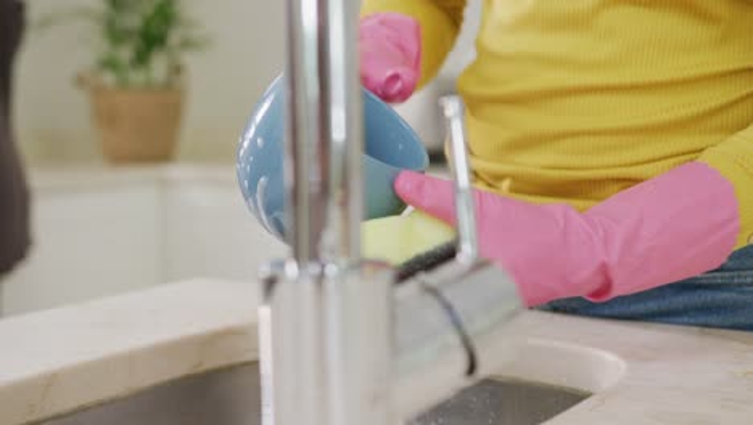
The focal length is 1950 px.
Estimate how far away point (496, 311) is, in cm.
97.9
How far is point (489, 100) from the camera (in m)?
1.590
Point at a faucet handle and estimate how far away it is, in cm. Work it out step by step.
Location: (460, 177)
Endpoints: (451, 95), (470, 263)
Size in pixels = √((470 - 451)² + (263 - 95)²) = 169 px
Real size ≈ 8.6 cm
Distance from the camera = focal length · real size / size in pixels = 1950 · 8.6 / 169 = 99.2 cm
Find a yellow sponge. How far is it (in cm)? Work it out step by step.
Location: (403, 237)
Endpoints: (362, 242), (452, 229)
Size in pixels = √((452 - 362)² + (242 - 229)²) = 91 px
Real size ≈ 6.4 cm
Distance from the camera = focal length · real size / size in pixels = 1950 · 6.4 / 91 = 137.1 cm
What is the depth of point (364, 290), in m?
0.924
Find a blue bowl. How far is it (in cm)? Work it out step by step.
Location: (375, 166)
Endpoints: (237, 163), (425, 153)
Size in pixels = √((425 - 237)² + (163 - 153)²) = 188 px
Real size ≈ 12.9 cm
Distance from the camera = focal length · real size / size in pixels = 1950 · 12.9 / 188 = 133.8 cm
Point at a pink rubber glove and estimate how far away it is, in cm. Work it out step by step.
Location: (599, 237)
Endpoints: (403, 198), (737, 231)
Size in pixels = √((737 - 403)² + (231 - 198)²) = 336 px
Real size ≈ 23.9 cm
Distance from the camera = focal length · real size / size in pixels = 1950 · 23.9 / 336 = 138.7 cm
